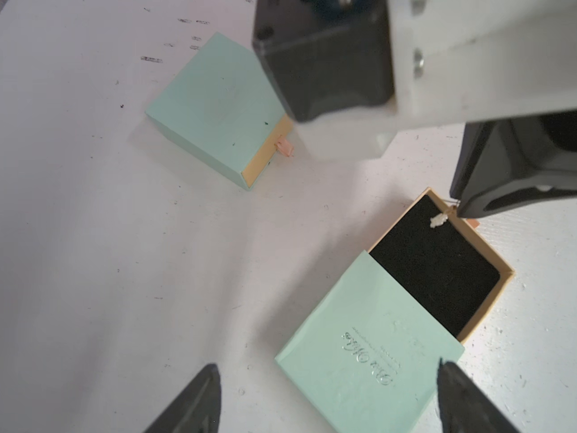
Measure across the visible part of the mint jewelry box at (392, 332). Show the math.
True span ≈ 16.8 cm
Edge pixels: (324, 417), (476, 231)
Span in pixels = √((476 − 324)² + (417 − 231)²) = 240 px
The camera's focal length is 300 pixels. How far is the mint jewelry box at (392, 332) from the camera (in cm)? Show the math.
Distance from the camera = focal length × true span ÷ span in pixels = 300 × 16.8 ÷ 240 = 21.0 cm
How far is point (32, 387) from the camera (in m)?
0.213
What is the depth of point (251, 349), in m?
0.222
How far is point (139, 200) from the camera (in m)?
0.255
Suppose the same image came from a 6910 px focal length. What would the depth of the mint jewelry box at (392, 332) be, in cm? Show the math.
Distance from the camera = focal length × true span ÷ span in pixels = 6910 × 16.8 ÷ 240 = 483.7 cm
